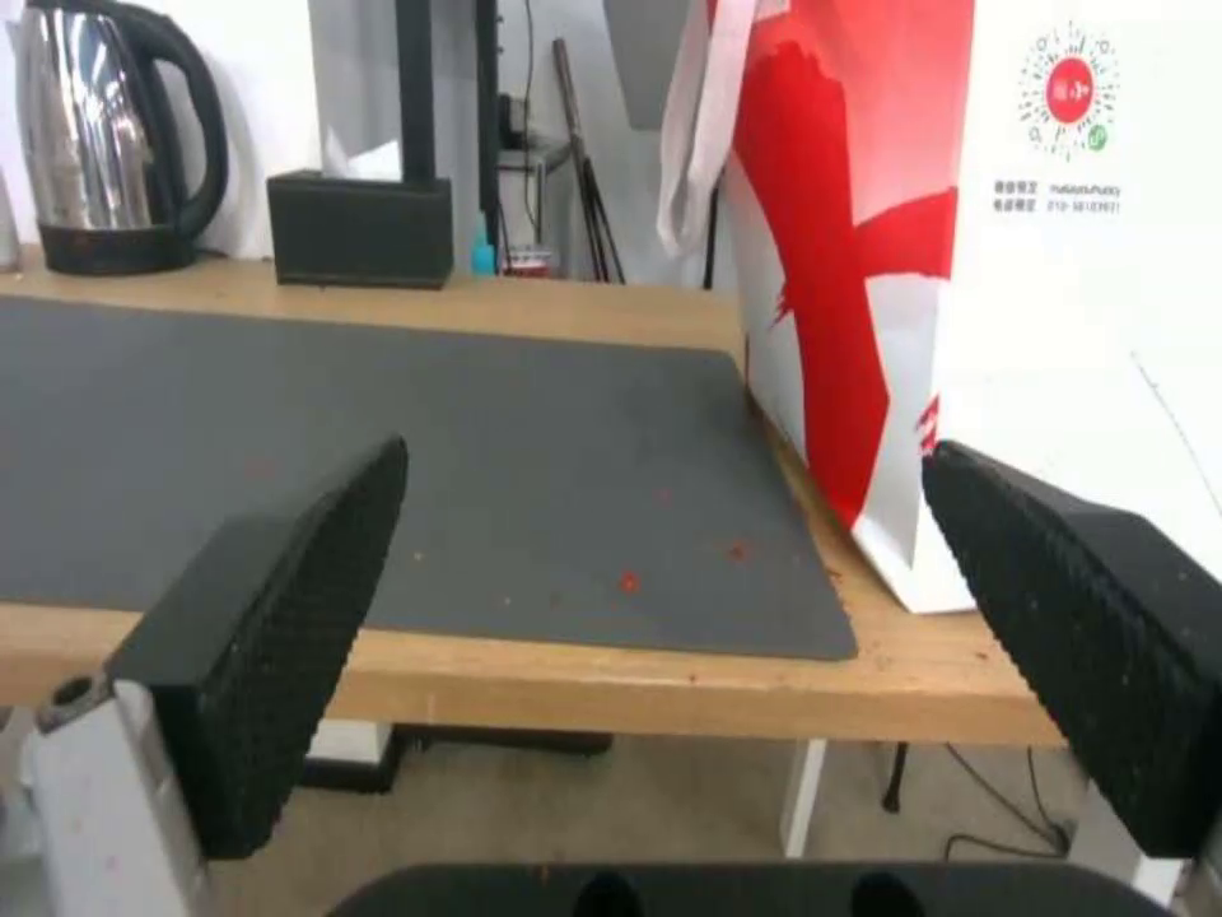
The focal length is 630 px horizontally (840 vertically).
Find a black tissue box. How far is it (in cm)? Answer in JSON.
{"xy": [341, 233], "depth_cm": 76.4}
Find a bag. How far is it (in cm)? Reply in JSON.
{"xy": [974, 189], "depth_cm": 28.0}
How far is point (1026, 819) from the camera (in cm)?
130.6
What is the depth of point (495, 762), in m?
1.296
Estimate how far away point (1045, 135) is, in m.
0.276
